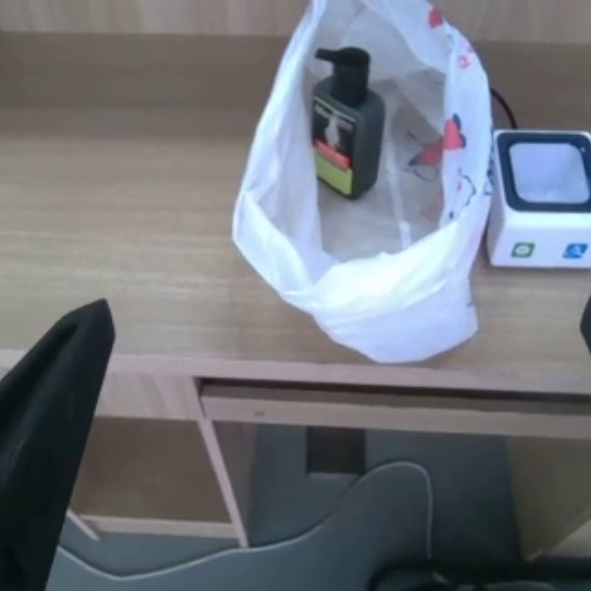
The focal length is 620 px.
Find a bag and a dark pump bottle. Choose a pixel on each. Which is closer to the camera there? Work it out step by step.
Bag: at (402, 301), depth ≈ 43.4 cm
Dark pump bottle: at (348, 107), depth ≈ 52.5 cm
Compare the depths: 43.4 < 52.5
Closer to the camera: bag
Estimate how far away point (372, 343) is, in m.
0.466
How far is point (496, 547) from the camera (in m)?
1.107
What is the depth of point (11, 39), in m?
0.763
